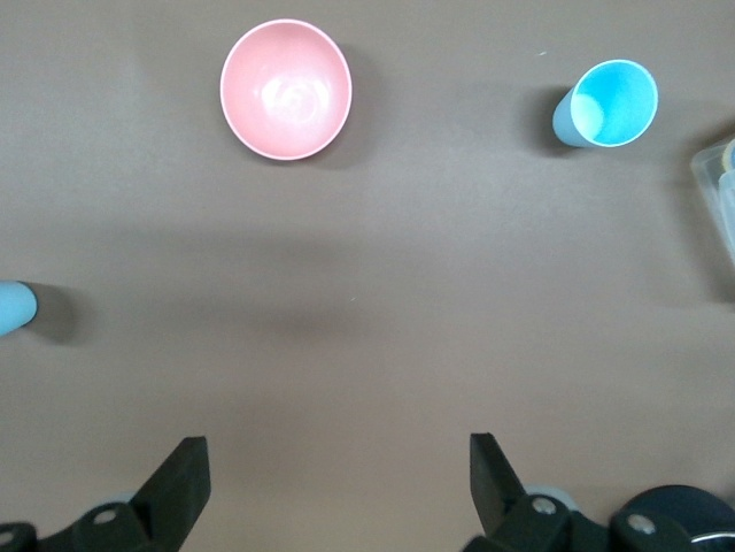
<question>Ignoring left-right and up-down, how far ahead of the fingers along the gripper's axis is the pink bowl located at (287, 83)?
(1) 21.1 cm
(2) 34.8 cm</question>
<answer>2</answer>
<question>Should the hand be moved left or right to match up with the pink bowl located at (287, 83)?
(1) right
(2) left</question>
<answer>2</answer>
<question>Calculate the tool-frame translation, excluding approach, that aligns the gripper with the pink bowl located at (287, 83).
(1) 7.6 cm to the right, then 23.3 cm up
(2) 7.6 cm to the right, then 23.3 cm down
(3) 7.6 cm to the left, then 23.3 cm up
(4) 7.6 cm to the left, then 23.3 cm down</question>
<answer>3</answer>
